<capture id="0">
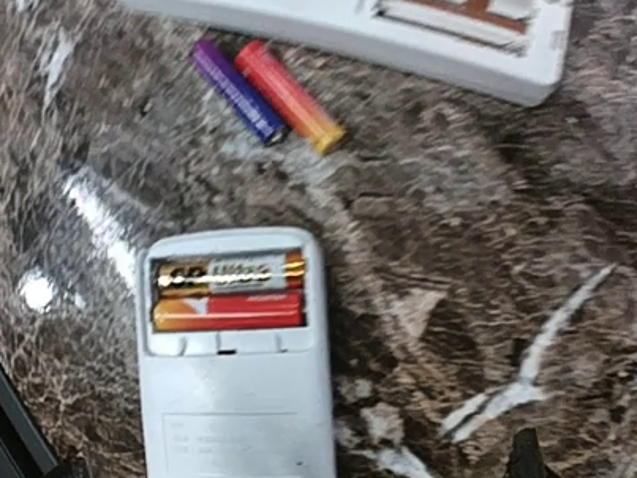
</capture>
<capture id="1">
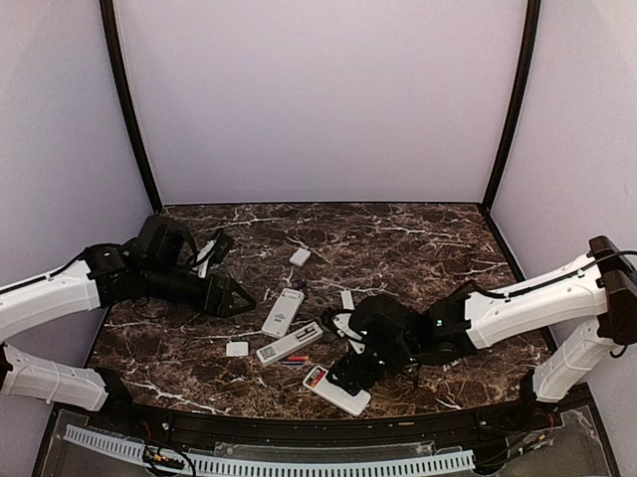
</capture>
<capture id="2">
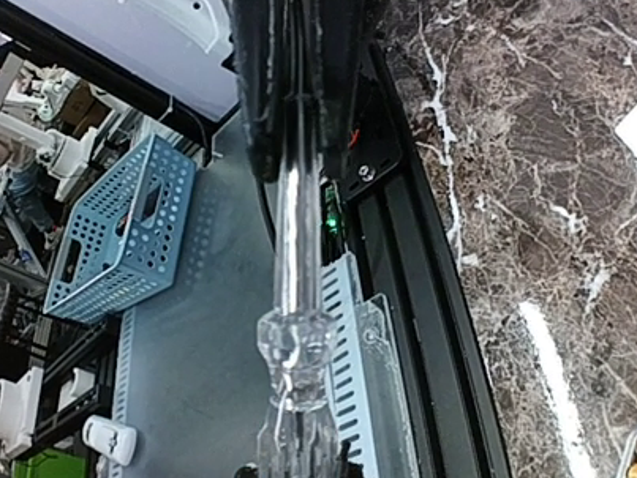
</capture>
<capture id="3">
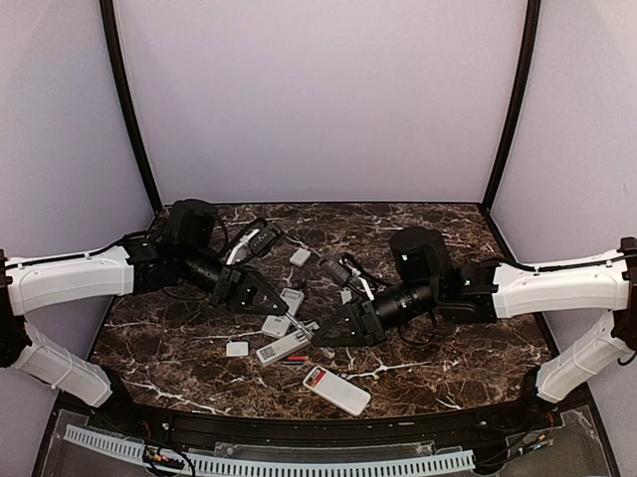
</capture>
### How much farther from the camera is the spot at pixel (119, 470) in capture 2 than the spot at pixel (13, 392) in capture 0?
40.3 cm

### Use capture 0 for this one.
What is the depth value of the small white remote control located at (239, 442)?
13.8 cm

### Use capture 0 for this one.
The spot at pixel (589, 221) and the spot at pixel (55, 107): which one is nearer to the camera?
the spot at pixel (589, 221)

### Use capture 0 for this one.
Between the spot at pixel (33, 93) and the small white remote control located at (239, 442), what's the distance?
14.4 cm

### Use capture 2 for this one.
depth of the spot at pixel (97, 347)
74.7 cm

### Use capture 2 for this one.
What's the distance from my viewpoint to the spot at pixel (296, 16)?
8.0 cm

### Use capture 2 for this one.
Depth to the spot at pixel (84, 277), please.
81.7 cm

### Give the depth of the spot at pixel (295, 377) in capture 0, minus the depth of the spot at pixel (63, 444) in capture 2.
-58.6 cm

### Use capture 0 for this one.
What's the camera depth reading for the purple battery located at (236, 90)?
15.9 cm

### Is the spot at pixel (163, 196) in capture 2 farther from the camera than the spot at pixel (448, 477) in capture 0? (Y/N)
Y

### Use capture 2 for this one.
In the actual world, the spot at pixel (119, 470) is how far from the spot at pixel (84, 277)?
35.7 cm

